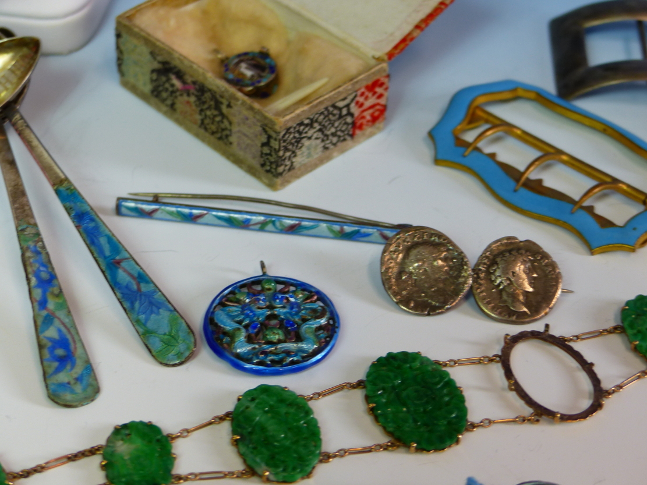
Operator: At what distance from the camera does the silver coin seen at (424, 271) appear (mm)? Just the number.
Robot: 226
Operator: What depth would a depth sensor at the camera report for point (342, 294) (mm)? Just the number.
Robot: 227
Operator: Straight-line distance, point (639, 128) to the silver coin seen at (424, 271) (mm)? Just the number.
Robot: 80
Operator: What is the distance between the camera and the oval openwork metal pendant seen at (272, 325) (mm)? Just the number.
Robot: 215
Operator: In this image, which is closer: the carved green jade bead seen at (416, 401) or point (331, 202)?
Robot: carved green jade bead seen at (416, 401)
